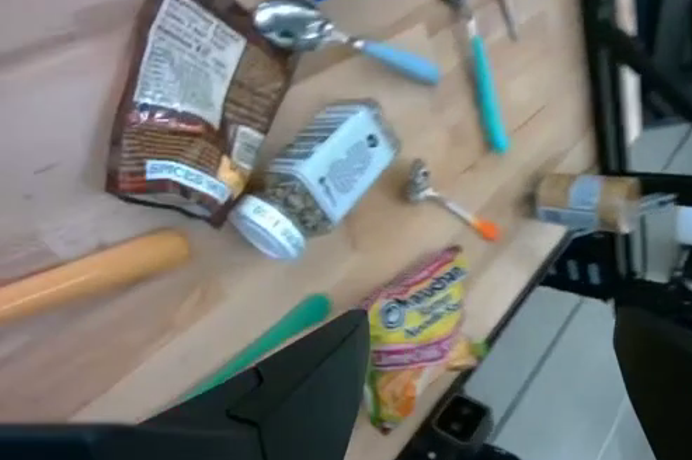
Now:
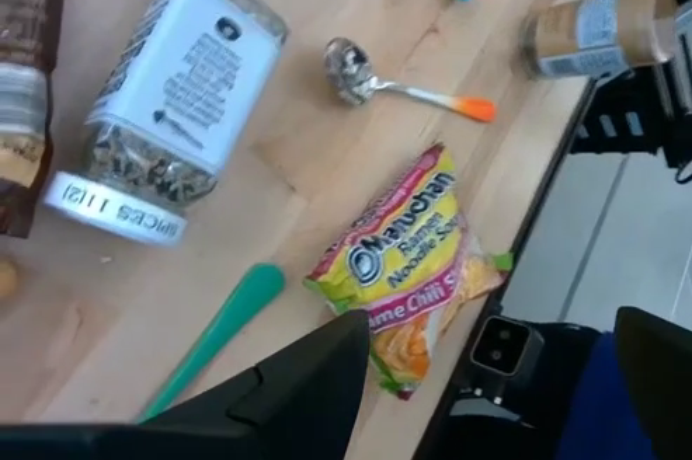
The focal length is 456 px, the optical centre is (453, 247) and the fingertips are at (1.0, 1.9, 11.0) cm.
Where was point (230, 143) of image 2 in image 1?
[349, 208]
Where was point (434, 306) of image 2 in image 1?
[430, 363]
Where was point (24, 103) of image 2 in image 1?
[252, 152]
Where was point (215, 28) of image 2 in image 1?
[366, 138]
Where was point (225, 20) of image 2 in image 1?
[372, 135]
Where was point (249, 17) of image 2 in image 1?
[384, 136]
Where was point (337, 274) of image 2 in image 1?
[373, 316]
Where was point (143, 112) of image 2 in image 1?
[315, 176]
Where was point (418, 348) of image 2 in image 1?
[410, 392]
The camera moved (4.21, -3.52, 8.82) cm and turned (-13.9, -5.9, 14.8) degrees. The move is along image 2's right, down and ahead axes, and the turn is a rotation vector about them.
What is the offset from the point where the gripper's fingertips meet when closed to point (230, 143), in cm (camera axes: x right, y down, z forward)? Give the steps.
Same point in image 1: (349, 208)
Lens distortion: small
Corrected for the turn = (349, 208) rotated by (13.9, 5.9, -14.8) degrees = (373, 118)
Disparity in x = 373 - 230 = 143 px
Pixels from centre = 373 - 453 = -80 px
Depth = (focal length * move right - pixels from centre * move ahead) / disparity = (456 * 4.21 - (-80) * 8.82) / 143 = (1919.76 - (-705.6)) / 143 = 2625.36 / 143 = 18.4 cm
Right of the camera = (x - centre x) * depth / focal length = (230 - 453) * 18.4 / 456 = -9.0 cm
Down from the camera = (y - centre y) * depth / focal length = (143 - 247) * 18.4 / 456 = -4.2 cm
From the fingertips = (right, down, depth) - fingertips = (-9.0, -4.2, 18.4) - (1.0, 1.9, 11.0) = (-10.0, -6.1, 7.4) cm
If I closed now, would that point be between the fingertips? no
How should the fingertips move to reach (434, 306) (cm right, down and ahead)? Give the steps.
Same point in image 1: (430, 363)
Lens distortion: small
Corrected for the turn = (430, 363) rotated by (13.9, 5.9, -14.8) degrees = (492, 247)
Disparity in y = 247 - 306 = -59 px
Pixels from centre = 247 - 247 = 0 px
Depth = (focal length * move down - pixels from centre * move ahead) / disparity = (456 * (-3.52) - 0 * 8.82) / (-59) = (-1605.12 - 0) / (-59) = -1605.12 / (-59) = 27.2 cm
Right of the camera = (x - centre x) * depth / focal length = (434 - 453) * 27.2 / 456 = -1.1 cm
Down from the camera = (y - centre y) * depth / focal length = (306 - 247) * 27.2 / 456 = 3.5 cm
From the fingertips = (right, down, depth) - fingertips = (-1.1, 3.5, 27.2) - (1.0, 1.9, 11.0) = (-2.1, 1.6, 16.2) cm
If I closed now, would that point be between the fingertips? no
